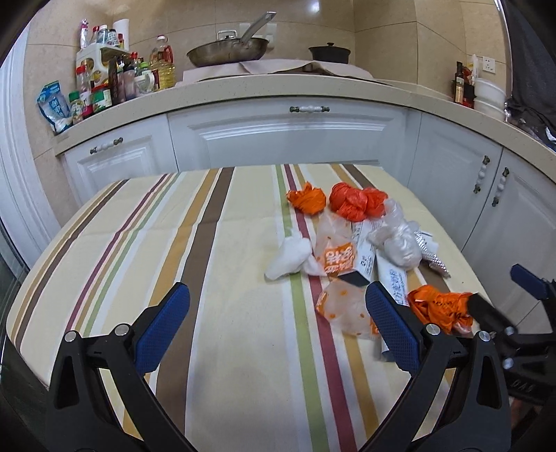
Would a person facing the camera need to reach to their right to get the foil wrapper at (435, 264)? no
Panning which way, left or right, would be sensible if you want the foil wrapper centred in the shot? right
